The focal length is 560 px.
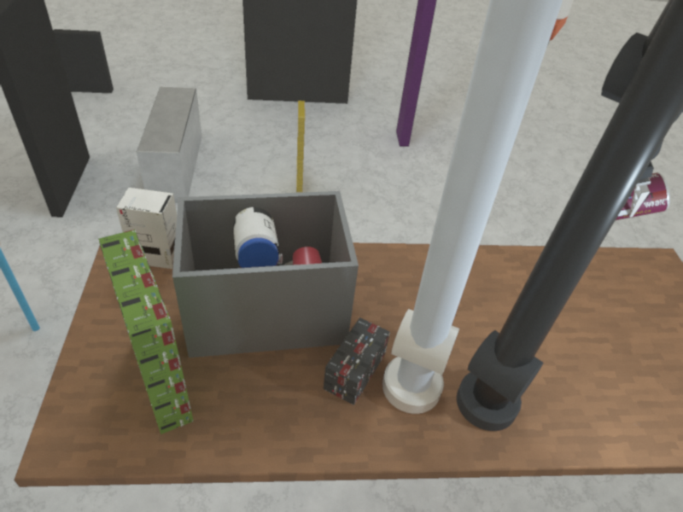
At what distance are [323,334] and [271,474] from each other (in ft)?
0.877

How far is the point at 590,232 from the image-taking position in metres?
0.726

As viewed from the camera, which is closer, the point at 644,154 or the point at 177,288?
the point at 644,154

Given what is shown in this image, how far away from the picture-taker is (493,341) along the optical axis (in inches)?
35.79

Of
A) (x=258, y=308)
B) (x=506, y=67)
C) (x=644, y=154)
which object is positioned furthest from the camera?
(x=258, y=308)

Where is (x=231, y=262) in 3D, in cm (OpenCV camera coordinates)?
(-22.5, 1.3, 114.2)

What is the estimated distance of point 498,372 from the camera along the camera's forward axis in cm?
89.1

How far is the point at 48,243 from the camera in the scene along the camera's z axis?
8.004 ft

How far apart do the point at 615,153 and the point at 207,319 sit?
0.678 meters

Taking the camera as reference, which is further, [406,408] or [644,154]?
[406,408]

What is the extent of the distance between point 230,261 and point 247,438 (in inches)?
14.44

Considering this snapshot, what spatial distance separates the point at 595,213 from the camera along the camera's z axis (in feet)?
2.333

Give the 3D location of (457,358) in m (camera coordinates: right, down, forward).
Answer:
(0.224, 0.199, 1.078)

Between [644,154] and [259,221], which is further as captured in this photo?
[259,221]

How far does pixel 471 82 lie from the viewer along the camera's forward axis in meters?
0.563

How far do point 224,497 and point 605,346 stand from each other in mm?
1223

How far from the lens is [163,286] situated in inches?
45.35

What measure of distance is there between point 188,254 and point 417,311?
0.451m

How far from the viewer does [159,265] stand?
118.5 cm

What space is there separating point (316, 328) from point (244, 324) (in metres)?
0.133

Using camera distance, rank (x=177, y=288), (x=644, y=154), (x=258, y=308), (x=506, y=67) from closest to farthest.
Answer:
1. (x=506, y=67)
2. (x=644, y=154)
3. (x=177, y=288)
4. (x=258, y=308)

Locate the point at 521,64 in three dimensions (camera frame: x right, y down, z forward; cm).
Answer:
(16.7, -17.8, 51.7)

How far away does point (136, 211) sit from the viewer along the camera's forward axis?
42.55 inches
